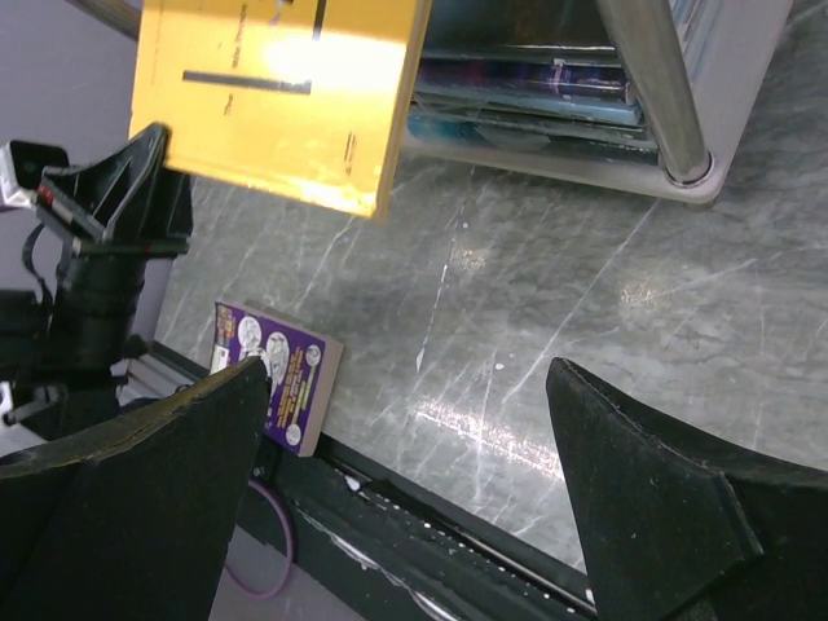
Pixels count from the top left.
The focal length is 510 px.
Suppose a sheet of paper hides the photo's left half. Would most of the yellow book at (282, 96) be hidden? Yes
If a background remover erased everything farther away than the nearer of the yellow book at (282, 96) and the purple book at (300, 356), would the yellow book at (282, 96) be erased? No
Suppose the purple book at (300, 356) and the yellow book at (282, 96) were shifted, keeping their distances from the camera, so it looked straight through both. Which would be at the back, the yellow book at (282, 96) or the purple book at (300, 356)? The purple book
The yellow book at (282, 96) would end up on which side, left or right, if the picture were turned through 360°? Left
